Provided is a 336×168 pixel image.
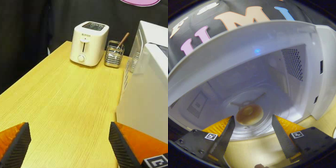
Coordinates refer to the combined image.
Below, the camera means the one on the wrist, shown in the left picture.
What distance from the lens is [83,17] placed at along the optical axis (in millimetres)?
767

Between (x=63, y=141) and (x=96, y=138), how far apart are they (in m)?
0.081

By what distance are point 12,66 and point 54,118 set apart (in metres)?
0.416

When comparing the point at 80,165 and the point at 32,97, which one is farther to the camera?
the point at 32,97

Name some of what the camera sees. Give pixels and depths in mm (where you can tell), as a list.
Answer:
- open white door (164, 108): 198 mm
- worktop (61, 113): 414 mm
- wire mesh holder (114, 56)
- small cream toaster (89, 44): 575 mm

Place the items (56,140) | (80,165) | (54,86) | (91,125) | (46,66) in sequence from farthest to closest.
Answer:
(46,66), (54,86), (91,125), (56,140), (80,165)

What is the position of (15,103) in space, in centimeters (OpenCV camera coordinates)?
(-19.4, 6.8, 40.5)

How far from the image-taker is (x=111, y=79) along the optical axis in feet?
1.936

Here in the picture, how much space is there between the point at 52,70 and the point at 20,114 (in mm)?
251

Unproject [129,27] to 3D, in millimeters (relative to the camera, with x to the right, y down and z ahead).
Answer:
(252, -330, 735)

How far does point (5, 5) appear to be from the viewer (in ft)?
1.475

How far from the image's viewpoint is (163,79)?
0.214m

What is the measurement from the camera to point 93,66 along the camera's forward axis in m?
0.647

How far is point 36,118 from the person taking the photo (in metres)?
0.381

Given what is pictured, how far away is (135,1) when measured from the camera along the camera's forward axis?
63.3 centimetres

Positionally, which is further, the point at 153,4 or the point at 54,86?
the point at 153,4

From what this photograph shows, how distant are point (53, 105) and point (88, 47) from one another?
298 mm

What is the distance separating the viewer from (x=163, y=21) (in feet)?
2.091
